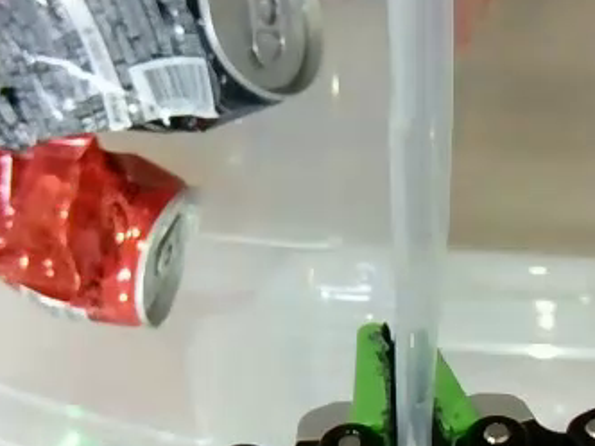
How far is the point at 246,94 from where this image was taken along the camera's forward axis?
0.14 metres

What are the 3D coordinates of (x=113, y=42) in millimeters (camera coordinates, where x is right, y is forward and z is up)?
(-42, 138, 40)

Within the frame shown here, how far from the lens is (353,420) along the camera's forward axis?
0.11 m

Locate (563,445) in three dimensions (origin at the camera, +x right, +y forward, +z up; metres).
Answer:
(0.044, 0.099, -0.038)

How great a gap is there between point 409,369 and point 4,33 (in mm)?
120

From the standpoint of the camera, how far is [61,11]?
137 mm

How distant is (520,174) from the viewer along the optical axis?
306 millimetres

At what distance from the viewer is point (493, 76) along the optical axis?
0.29 metres

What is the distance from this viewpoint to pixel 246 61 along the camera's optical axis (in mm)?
143

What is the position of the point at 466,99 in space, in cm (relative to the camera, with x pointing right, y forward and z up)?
(7.9, 29.7, 5.9)

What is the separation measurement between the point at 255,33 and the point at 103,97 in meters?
0.04

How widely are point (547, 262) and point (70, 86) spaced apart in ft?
0.85

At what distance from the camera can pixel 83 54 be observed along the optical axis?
0.14 metres

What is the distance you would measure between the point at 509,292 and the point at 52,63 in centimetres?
24.4

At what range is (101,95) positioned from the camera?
14.6cm

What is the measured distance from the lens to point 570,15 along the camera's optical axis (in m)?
0.26

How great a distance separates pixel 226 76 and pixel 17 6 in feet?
0.18
